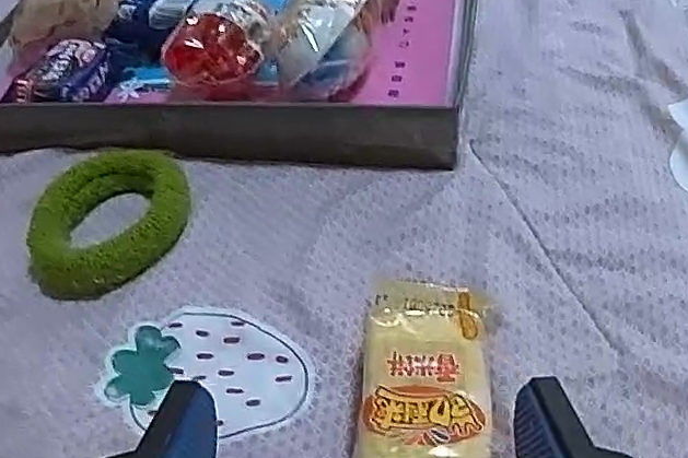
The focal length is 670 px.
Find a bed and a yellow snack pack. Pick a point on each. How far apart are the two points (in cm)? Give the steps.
Bed: at (596, 223), depth ≈ 26.9 cm
Yellow snack pack: at (421, 425), depth ≈ 19.1 cm
Gap in the image plane ≈ 9.9 cm
Depth gap = 26.9 - 19.1 = 7.8 cm
Straight-line distance = sqrt(gap in the image plane^2 + depth gap^2) = sqrt(9.9^2 + 7.8^2) = 12.6 cm
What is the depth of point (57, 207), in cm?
28.1
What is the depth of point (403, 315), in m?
0.219
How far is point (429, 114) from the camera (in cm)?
29.0
